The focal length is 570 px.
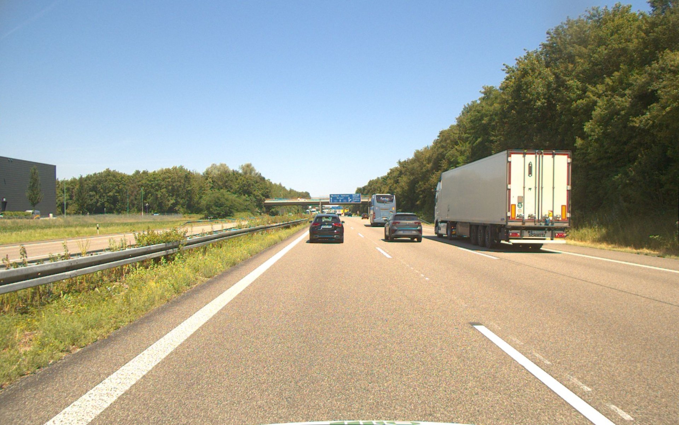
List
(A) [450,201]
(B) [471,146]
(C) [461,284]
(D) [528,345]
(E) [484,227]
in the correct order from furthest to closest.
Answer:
(B) [471,146], (A) [450,201], (E) [484,227], (C) [461,284], (D) [528,345]

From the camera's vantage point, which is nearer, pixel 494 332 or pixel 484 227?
pixel 494 332

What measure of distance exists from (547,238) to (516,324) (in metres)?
17.7

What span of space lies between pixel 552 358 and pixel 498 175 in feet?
61.7

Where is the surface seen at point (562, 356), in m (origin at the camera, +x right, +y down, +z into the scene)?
(2.37, 1.53, 6.25)

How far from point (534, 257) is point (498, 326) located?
13.4 m

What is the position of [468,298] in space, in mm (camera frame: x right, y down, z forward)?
(2236, 1550, 10368)

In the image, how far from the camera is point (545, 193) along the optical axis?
22148 millimetres

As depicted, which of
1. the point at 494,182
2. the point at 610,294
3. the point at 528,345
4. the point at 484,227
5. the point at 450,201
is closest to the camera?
the point at 528,345

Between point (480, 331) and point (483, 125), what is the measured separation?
6602 cm

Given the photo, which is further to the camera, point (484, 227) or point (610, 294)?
point (484, 227)

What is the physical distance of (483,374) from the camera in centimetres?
549

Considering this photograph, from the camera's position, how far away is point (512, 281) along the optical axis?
1314cm

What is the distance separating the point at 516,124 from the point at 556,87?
646cm

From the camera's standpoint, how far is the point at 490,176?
25.6m

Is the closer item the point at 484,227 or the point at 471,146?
the point at 484,227

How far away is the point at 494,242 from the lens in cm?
2527

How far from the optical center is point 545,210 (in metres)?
22.2

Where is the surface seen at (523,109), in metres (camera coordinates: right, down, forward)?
(15.30, -8.06, 48.81)

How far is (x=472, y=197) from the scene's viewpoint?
2866cm

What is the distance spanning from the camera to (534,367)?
577 cm

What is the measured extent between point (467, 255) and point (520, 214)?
295 cm

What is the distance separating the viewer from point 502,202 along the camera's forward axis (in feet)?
77.6
